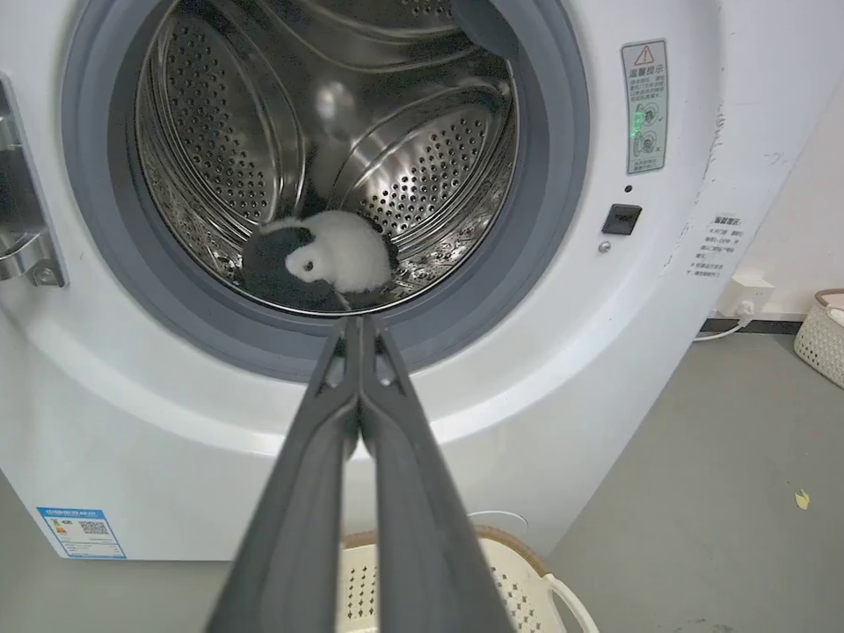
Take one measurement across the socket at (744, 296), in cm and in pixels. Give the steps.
Physical size: about 10.2 cm
Opposite edges: (735, 317), (754, 277)
Size in the image = sqrt((754 - 735)^2 + (317 - 277)^2) = 44 px
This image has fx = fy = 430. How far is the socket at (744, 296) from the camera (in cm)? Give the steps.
Depth = focal length * physical size / size in the image = 430 * 10.2 / 44 = 99.7 cm
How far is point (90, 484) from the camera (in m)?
0.41
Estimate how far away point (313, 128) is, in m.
0.62
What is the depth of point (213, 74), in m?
0.58
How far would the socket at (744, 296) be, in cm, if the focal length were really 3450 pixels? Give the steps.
Depth = focal length * physical size / size in the image = 3450 * 10.2 / 44 = 799.8 cm
